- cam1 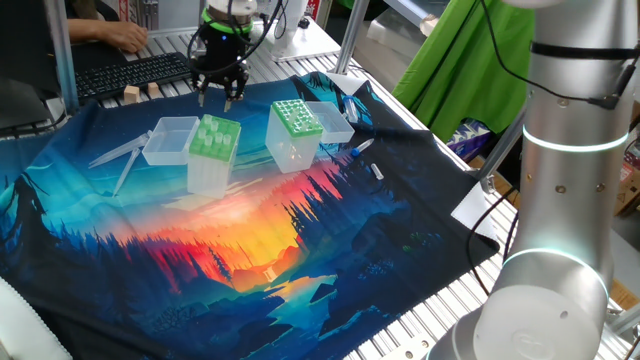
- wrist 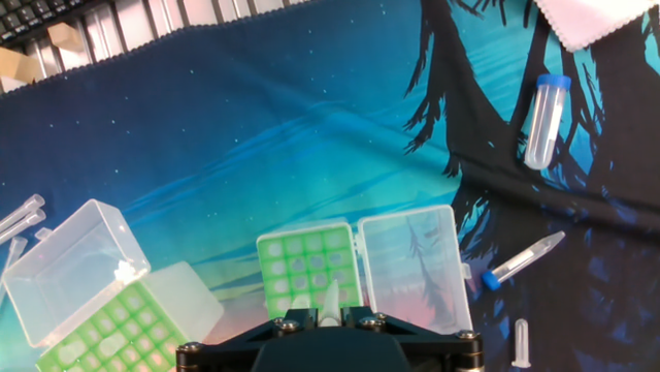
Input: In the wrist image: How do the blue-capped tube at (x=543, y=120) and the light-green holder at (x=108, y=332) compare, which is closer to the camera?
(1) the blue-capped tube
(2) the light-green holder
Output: 2
